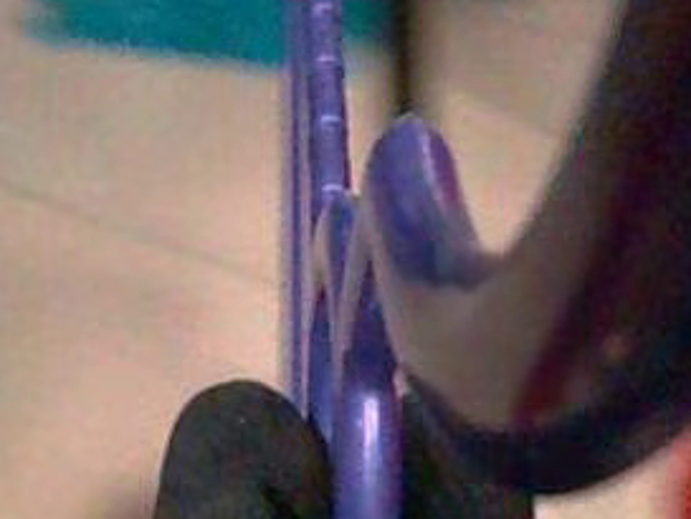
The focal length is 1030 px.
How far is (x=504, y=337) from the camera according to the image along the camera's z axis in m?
0.065

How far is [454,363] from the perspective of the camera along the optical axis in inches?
2.62

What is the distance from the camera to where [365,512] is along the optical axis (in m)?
0.070

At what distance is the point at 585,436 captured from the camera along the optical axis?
62 mm

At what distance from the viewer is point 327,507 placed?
0.233ft

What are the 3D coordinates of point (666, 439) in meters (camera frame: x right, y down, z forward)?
(0.019, 0.010, 0.060)

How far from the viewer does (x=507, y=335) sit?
0.214 feet

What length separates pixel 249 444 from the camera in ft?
0.245

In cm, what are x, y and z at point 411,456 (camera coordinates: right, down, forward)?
(0.5, 1.5, 7.5)

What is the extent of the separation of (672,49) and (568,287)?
15mm

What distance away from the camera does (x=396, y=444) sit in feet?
0.238

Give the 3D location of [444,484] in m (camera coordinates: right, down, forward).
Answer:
(0.007, 0.016, 0.072)

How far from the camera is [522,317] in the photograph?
0.064 meters
